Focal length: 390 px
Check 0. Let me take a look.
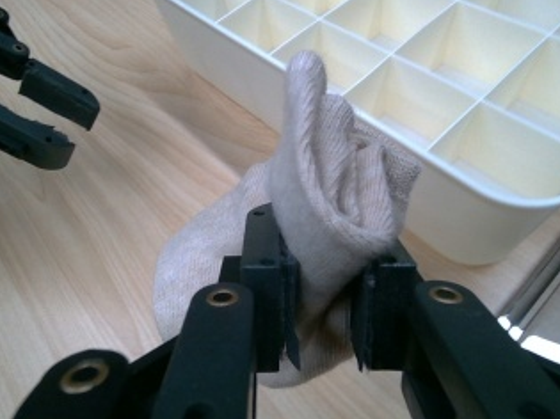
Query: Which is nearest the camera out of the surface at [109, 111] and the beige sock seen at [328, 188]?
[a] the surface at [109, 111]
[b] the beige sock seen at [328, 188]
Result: [b] the beige sock seen at [328, 188]
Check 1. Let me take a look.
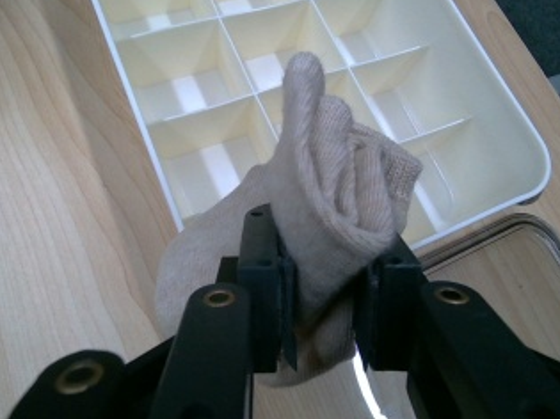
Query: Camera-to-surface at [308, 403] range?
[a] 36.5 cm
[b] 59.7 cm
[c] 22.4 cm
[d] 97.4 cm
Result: [c] 22.4 cm
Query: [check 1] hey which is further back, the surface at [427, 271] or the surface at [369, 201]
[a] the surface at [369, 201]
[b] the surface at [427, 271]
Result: [b] the surface at [427, 271]
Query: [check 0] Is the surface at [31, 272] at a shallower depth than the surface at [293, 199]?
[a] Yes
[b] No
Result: [b] No
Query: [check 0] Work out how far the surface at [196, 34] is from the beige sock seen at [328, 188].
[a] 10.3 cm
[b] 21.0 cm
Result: [b] 21.0 cm
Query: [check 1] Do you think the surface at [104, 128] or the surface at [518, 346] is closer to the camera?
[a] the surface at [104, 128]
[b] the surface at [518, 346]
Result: [b] the surface at [518, 346]
